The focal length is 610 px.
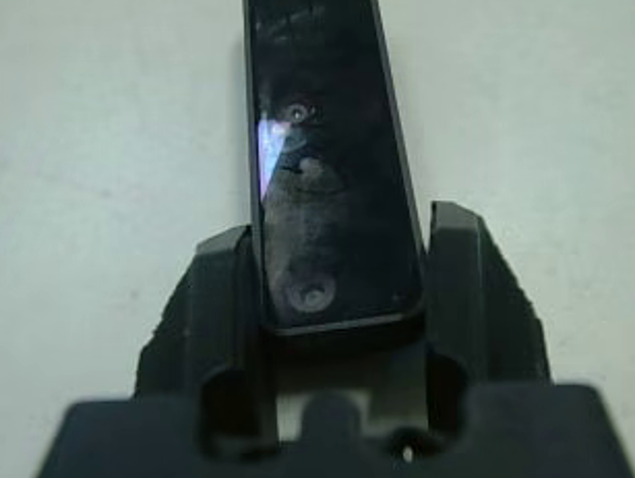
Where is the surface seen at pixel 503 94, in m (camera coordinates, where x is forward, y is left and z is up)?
(0.132, -0.040, 0.031)

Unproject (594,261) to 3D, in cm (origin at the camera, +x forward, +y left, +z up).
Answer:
(11.2, -5.2, -0.4)

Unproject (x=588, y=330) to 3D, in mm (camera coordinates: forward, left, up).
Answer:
(106, -48, -16)

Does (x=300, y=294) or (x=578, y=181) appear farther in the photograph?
(x=578, y=181)

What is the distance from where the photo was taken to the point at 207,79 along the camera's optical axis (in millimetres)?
137

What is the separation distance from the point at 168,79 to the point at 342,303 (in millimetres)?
72

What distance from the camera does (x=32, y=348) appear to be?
0.11m

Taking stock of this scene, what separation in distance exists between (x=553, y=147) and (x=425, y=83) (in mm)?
31

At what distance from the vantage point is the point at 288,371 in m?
0.10

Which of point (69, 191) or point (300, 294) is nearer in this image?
point (300, 294)

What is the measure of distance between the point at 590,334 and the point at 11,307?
0.10 metres

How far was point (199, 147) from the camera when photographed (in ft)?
0.42

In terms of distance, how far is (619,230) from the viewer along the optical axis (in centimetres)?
11.5

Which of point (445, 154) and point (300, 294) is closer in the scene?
point (300, 294)

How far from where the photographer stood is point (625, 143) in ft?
0.41

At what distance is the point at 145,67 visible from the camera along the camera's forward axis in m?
0.14

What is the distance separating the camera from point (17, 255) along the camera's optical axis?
0.12 metres

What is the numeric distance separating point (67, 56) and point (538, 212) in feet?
0.35

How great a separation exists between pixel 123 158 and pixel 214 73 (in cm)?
2.8

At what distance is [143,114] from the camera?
5.20 inches

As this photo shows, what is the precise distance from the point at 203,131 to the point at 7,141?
0.04 meters
